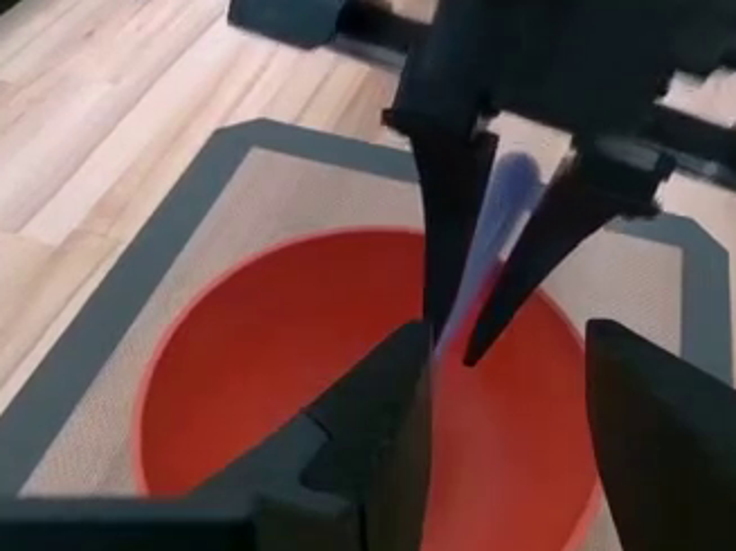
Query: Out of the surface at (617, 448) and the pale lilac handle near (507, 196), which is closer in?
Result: The surface at (617, 448)
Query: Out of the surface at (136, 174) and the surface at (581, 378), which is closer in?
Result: The surface at (581, 378)
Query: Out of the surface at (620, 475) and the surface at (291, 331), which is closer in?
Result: The surface at (620, 475)
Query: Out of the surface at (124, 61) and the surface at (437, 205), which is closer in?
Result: The surface at (437, 205)
